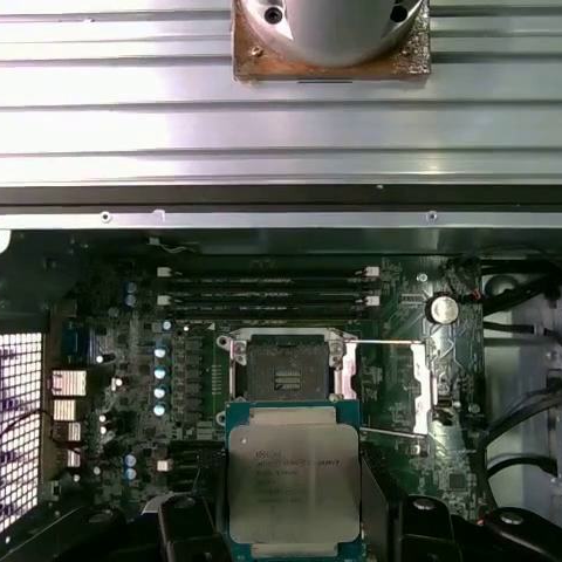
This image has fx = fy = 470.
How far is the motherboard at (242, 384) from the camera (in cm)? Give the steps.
Actual span ≈ 30.0 cm
Endpoints: (53, 383), (484, 386)
Span in the image = √((484 - 53)² + (386 - 383)²) = 431 px
Distance from the camera = focal length · actual span / span in the image = 470 · 30.0 / 431 = 32.7 cm
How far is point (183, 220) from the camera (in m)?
0.196
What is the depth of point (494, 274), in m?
0.358
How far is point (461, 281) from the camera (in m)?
0.340
